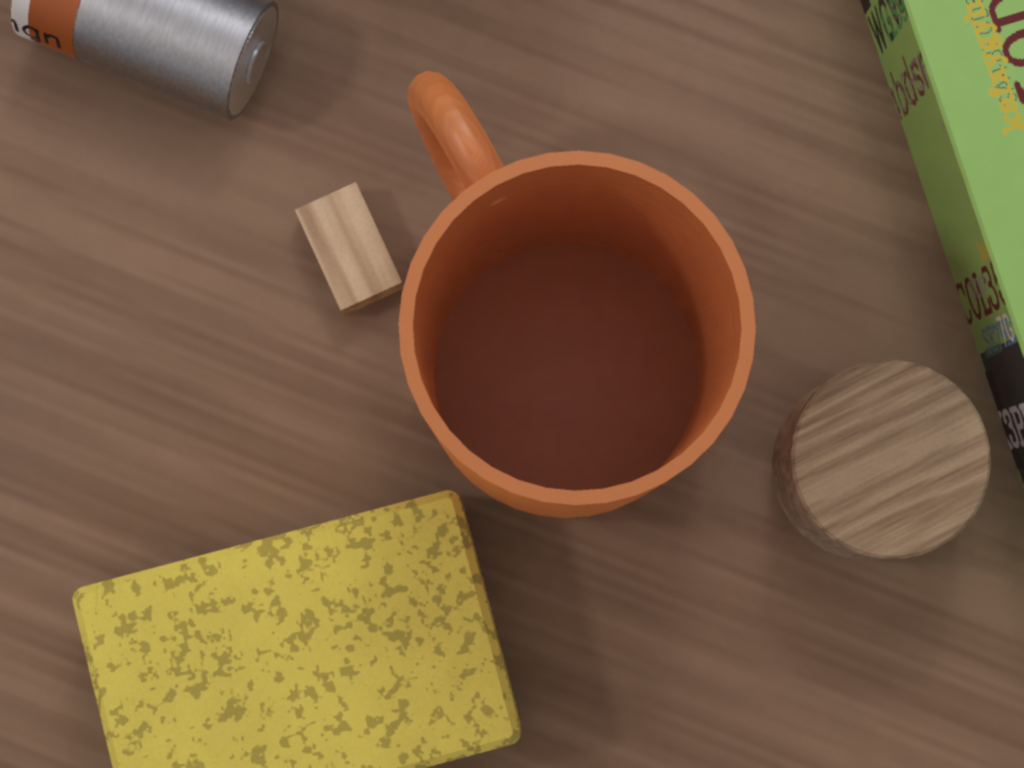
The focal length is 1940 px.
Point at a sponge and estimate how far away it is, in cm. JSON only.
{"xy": [306, 649], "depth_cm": 47.4}
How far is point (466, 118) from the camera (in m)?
0.429
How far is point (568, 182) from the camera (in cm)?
43.2
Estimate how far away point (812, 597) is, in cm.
50.8
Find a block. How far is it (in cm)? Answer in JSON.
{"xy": [349, 249], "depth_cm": 50.6}
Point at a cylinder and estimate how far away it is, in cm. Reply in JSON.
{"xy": [882, 461], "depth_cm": 47.3}
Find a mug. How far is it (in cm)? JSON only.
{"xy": [568, 319], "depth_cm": 51.1}
